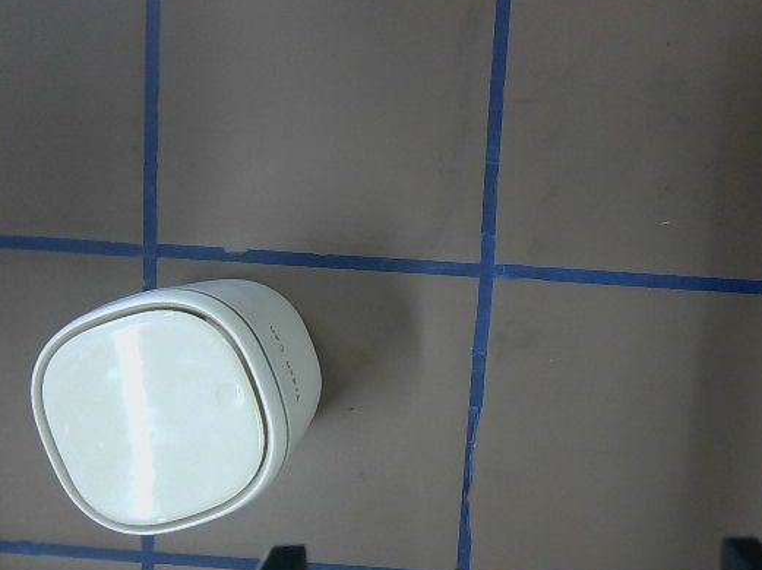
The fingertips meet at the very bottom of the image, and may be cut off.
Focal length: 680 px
Measured along the approach axis, the fingertips are short of the lid by 20.3 cm.
Measured against the claw, the lid lies left.
